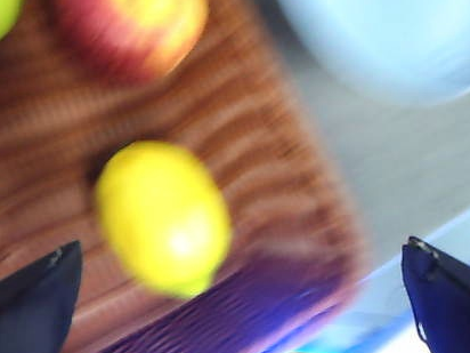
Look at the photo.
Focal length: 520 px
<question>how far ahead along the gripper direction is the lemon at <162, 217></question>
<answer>Approx. 9.1 cm.</answer>
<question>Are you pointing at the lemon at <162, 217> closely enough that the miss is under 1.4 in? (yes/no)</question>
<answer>no</answer>
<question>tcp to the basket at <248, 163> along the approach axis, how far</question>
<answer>Roughly 17.1 cm.</answer>
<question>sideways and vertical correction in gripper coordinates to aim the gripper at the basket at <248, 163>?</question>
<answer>0.2 cm right, 4.3 cm down.</answer>
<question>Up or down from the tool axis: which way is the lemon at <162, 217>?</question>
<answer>Down.</answer>
